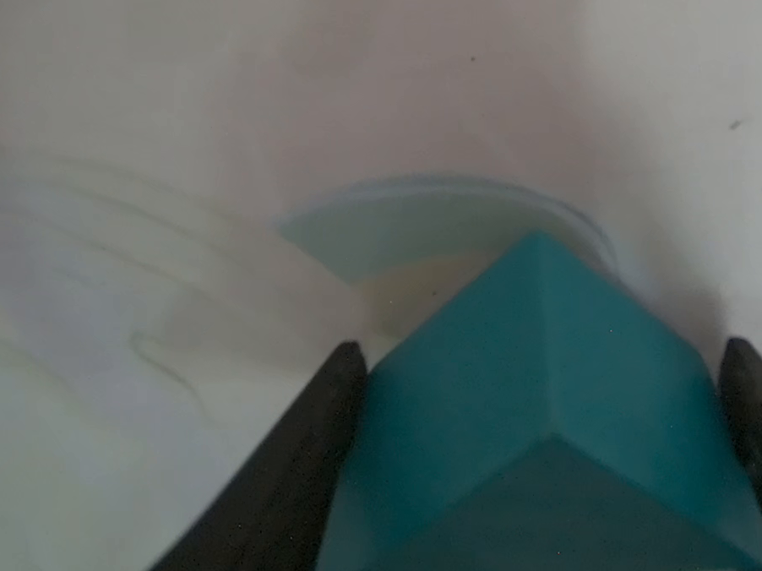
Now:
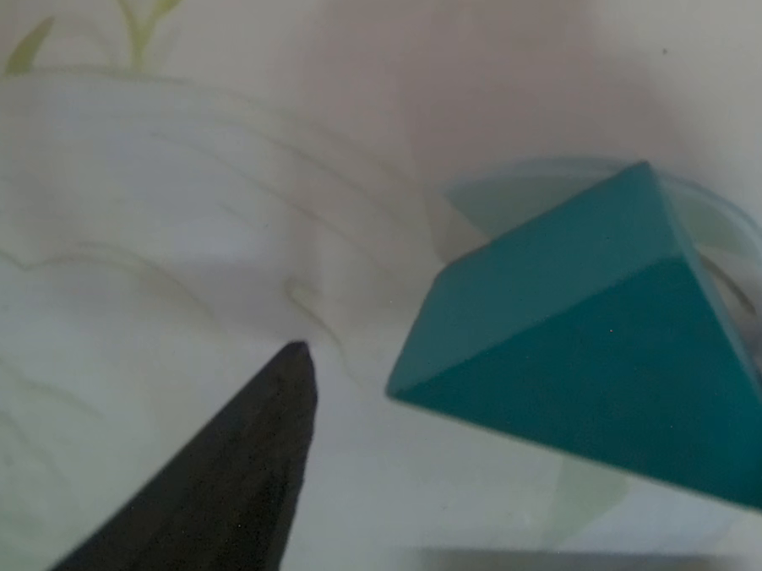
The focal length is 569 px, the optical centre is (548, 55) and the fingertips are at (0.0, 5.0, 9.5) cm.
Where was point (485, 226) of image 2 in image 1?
[325, 259]
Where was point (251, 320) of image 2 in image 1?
[102, 380]
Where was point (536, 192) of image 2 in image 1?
[369, 216]
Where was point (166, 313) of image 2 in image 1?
[16, 384]
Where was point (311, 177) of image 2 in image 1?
[142, 229]
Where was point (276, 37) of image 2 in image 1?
[83, 92]
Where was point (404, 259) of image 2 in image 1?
[249, 301]
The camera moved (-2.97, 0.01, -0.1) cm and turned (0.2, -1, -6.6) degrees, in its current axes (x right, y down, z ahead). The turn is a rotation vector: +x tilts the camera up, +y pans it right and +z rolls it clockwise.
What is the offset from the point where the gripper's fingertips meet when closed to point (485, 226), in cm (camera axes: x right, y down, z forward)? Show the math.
Same point in image 1: (325, 259)
Lens distortion: small
With the camera's turn undone = (325, 259) rotated by (-0.2, 1, 6.6) degrees = (314, 234)
Parallax in x = 314 − 485 = -171 px
Pixels from centre = 314 − 548 = -234 px
Depth = (focal length × move right − pixels from centre × move ahead) ÷ parallax = (569 × (-2.97) − (-234) × (-0.1)) ÷ (-171) = (-1689.93 − 23.4) ÷ (-171) = -1713.33 ÷ (-171) = 10.0 cm
Right of the camera ≈ -1.1 cm
Down from the camera ≈ 2.8 cm
Offset = (right, down, depth) − fingertips = (-1.1, 2.8, 10.0) − (0.0, 5.0, 9.5) = (-1.1, -2.2, 0.5) cm
Would closing now pinch that exact spot? maybe
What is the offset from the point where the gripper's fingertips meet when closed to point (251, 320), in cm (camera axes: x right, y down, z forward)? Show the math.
Same point in image 1: (102, 380)
Lens distortion: small
With the camera's turn undone = (102, 380) rotated by (-0.2, 1, 6.6) degrees = (83, 326)
Parallax in x = 83 − 251 = -168 px
Pixels from centre = 83 − 548 = -465 px
Depth = (focal length × move right − pixels from centre × move ahead) ÷ parallax = (569 × (-2.97) − (-465) × (-0.1)) ÷ (-168) = (-1689.93 − 46.5) ÷ (-168) = -1736.43 ÷ (-168) = 10.3 cm
Right of the camera ≈ -5.3 cm
Down from the camera ≈ 4.5 cm
Offset = (right, down, depth) − fingertips = (-5.3, 4.5, 10.3) − (0.0, 5.0, 9.5) = (-5.3, -0.5, 0.8) cm
Would closing now pinch that exact spot? no
